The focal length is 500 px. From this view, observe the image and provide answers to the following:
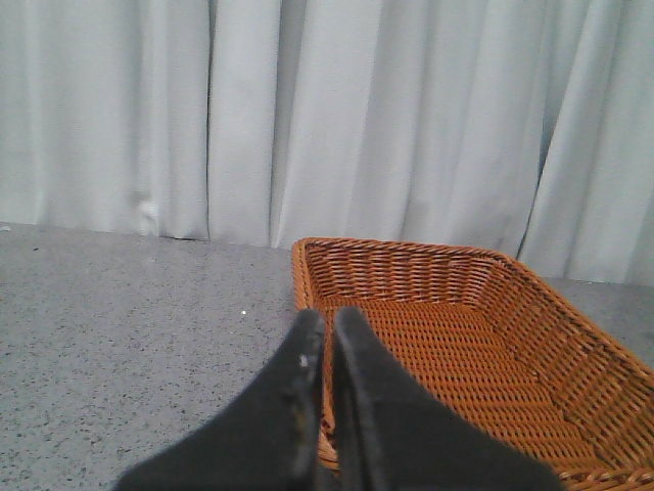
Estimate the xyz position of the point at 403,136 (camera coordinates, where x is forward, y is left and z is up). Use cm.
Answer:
(65.2, -9.8, 11.4)

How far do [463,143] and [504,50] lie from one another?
0.117 metres

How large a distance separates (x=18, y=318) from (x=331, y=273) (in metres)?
0.287

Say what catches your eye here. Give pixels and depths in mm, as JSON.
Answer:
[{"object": "brown wicker basket", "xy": [460, 349], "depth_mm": 452}]

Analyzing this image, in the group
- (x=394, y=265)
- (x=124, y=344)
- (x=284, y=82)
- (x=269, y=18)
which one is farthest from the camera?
(x=284, y=82)

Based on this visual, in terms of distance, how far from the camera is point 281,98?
633mm

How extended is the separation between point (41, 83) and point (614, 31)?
2.279 ft

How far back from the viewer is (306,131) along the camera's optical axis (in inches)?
24.93

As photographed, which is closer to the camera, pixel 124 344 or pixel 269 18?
pixel 124 344

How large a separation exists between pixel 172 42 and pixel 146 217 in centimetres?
22.4

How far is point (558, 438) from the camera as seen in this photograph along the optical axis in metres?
0.351

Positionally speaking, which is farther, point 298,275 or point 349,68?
point 349,68

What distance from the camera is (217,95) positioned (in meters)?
0.615

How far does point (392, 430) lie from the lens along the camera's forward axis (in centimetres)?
6.3

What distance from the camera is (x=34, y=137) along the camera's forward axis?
62.5 centimetres

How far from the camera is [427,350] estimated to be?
1.459ft

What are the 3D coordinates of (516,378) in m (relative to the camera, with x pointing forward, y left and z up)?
(0.416, -0.155, -0.126)

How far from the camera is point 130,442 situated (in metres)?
0.317
